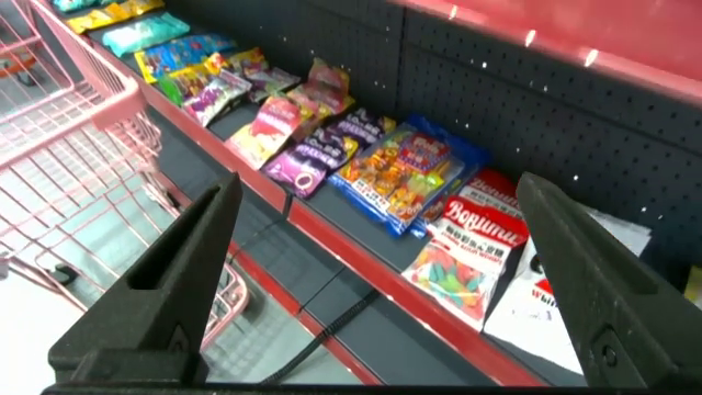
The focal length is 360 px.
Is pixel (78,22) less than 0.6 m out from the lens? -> nope
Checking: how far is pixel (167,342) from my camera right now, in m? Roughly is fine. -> 0.08
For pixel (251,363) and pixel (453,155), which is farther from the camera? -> pixel (251,363)
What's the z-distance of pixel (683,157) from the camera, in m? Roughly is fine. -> 0.46
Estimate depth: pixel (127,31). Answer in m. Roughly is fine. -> 0.99
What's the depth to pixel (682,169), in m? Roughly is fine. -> 0.47
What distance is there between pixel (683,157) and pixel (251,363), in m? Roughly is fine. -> 0.97
